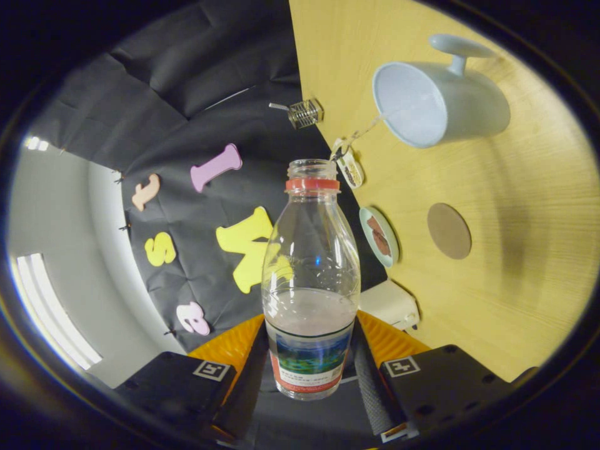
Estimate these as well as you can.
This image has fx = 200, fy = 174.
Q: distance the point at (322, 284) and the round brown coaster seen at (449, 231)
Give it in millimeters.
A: about 246 millimeters
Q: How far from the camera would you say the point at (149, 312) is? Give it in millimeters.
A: about 1405 millimeters
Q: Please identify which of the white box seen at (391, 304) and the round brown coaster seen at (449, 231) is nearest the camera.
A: the round brown coaster
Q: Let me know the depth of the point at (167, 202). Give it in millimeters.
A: about 968 millimeters
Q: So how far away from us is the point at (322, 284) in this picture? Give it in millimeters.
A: about 98 millimeters
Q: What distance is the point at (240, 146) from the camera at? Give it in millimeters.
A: about 870 millimeters
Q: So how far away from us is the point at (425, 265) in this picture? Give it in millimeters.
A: about 344 millimeters
